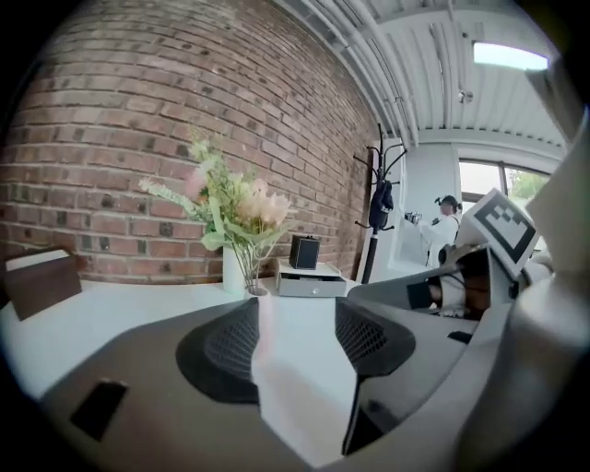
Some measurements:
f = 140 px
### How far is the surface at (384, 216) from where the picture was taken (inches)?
31.1 inches.

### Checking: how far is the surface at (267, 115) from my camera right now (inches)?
18.4 inches.

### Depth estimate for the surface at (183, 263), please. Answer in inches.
14.4 inches.

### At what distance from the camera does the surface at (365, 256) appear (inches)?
45.9 inches.

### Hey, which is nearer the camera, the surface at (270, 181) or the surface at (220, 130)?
The surface at (220, 130).

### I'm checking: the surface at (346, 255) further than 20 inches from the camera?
Yep.

